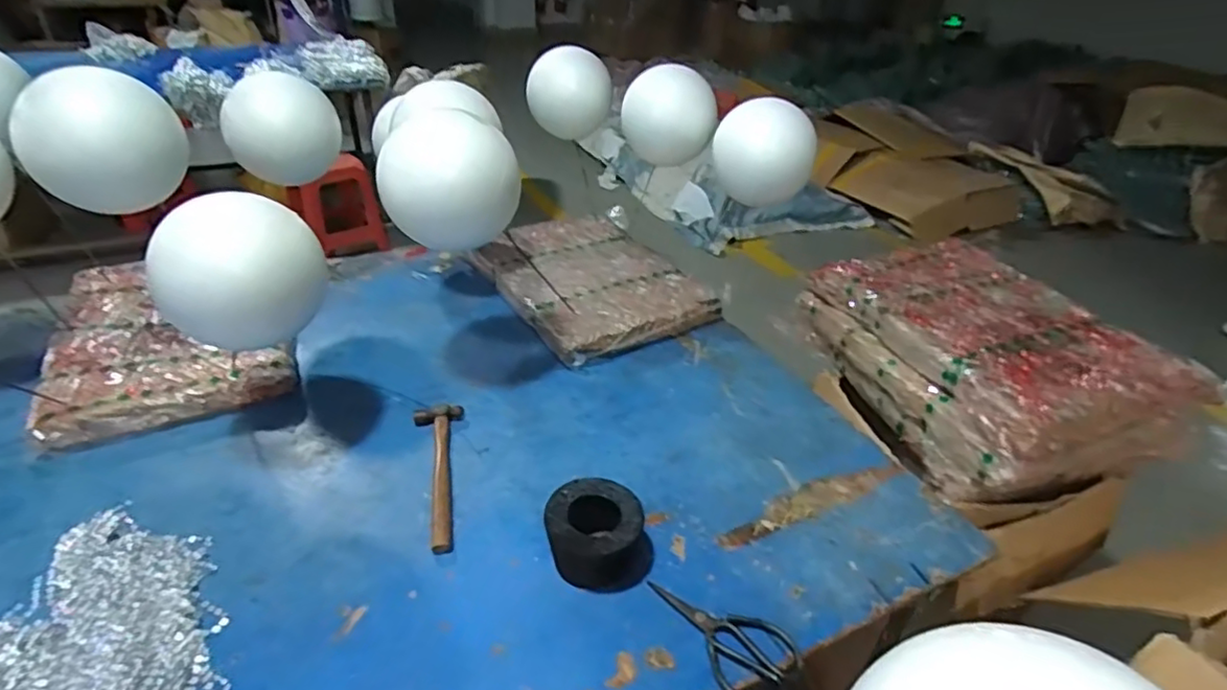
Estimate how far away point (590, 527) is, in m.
0.753
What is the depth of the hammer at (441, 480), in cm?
91.9
